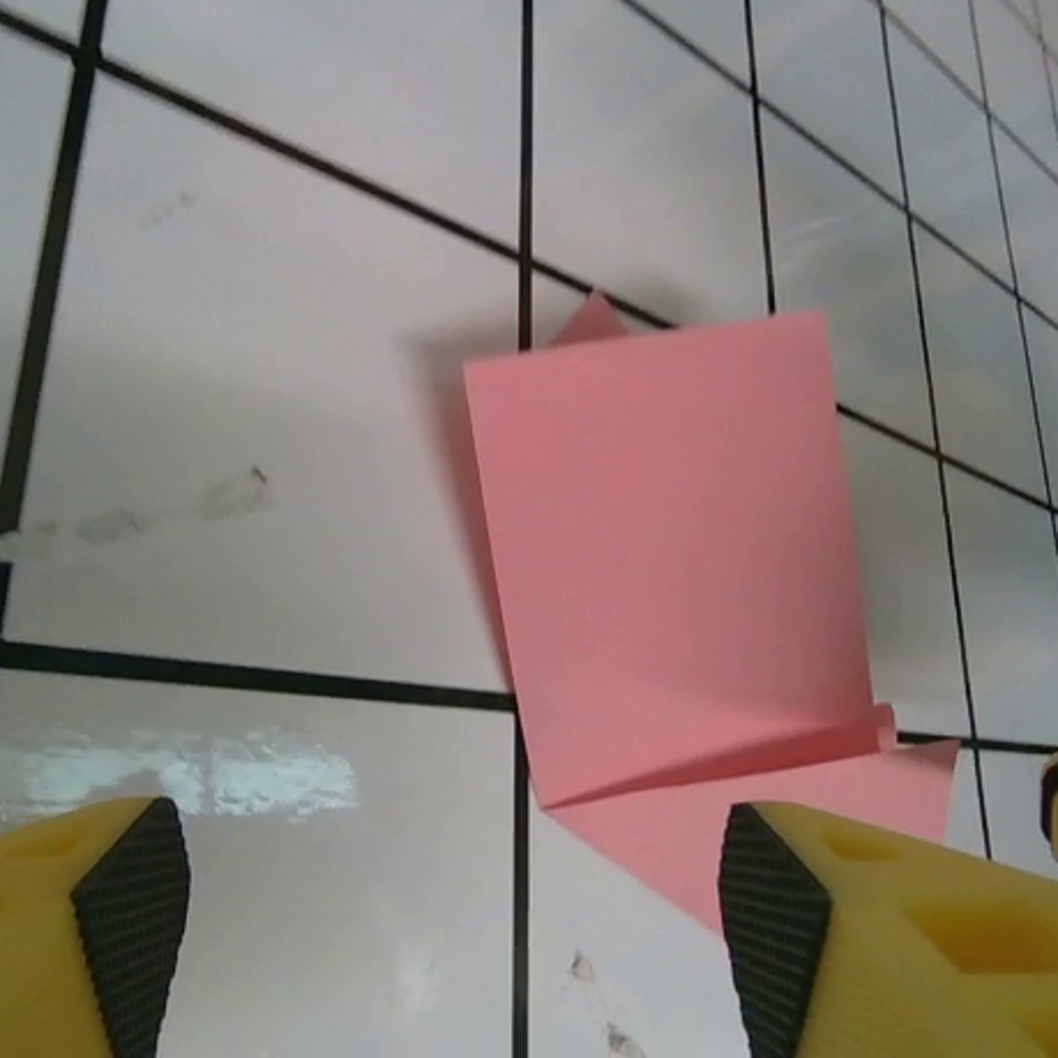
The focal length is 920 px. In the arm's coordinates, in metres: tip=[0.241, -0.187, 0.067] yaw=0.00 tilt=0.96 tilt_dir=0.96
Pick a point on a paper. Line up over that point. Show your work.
Paper: at (667, 494)
Where the gripper would land: (204, 818)
Gap right in the picture ~ 0.094 m
Gap up in the picture ~ 0.065 m
Picture right, in the arm's axes = (cos(yaw), sin(yaw)) = (cos(0.00), sin(0.00)) = (1.000, 0.000)
Picture up, in the arm's axes = (-sin(yaw), cos(yaw)) = (0.000, 1.000)
Move = gap right * picture right + gap up * picture up = 0.094 * (1.000, 0.000) + 0.065 * (0.000, 1.000) = (0.094, 0.065) m
Target = tip + move = (0.241, -0.187) + (0.094, 0.065) = (0.335, -0.122) m
Length of the move = sqrt(0.094**2 + 0.065**2) = 0.114 m
Lined up already (within 0.02 m)? 0.114 >= 0.02, so no
